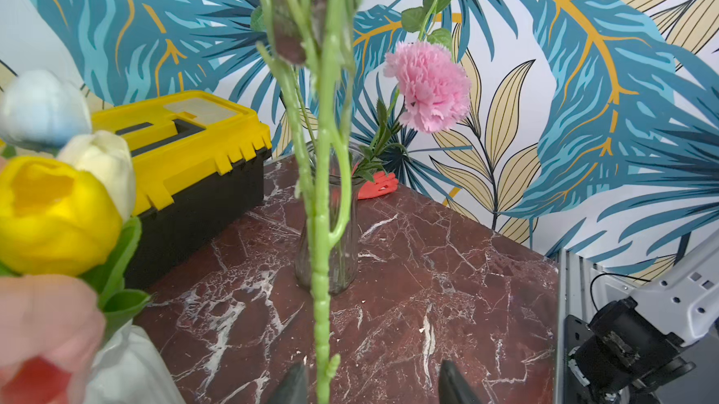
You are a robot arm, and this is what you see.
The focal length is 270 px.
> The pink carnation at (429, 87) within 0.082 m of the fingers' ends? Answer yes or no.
No.
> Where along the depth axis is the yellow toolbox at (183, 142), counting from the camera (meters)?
0.368 m.
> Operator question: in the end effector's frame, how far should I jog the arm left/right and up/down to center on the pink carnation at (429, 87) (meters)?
0.040 m right / 0.077 m up.
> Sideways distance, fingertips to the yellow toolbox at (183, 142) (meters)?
0.252 m left.
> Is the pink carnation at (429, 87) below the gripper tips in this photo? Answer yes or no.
No.
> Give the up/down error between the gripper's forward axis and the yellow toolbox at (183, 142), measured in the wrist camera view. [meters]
0.005 m up.
